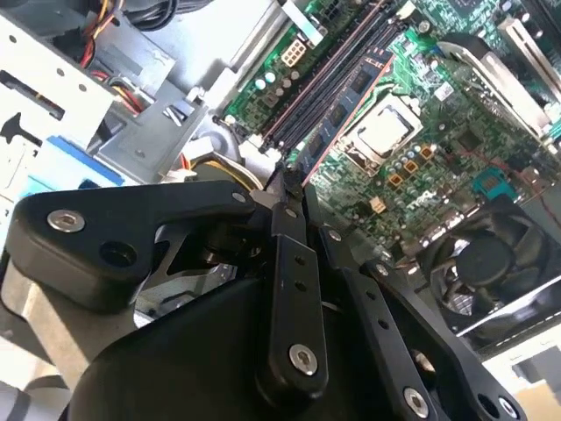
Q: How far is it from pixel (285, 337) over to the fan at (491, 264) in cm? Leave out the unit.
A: 25.1
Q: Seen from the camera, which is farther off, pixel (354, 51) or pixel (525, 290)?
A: pixel (354, 51)
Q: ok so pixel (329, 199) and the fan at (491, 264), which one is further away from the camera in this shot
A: pixel (329, 199)
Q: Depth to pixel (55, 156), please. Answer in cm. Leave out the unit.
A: 16.4
